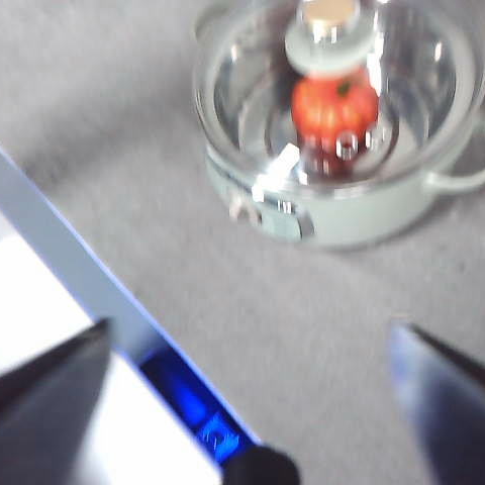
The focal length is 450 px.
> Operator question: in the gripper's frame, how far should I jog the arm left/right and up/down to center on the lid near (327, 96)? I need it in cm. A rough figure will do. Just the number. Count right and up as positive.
7, 4
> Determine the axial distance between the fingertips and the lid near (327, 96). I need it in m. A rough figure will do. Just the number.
0.32
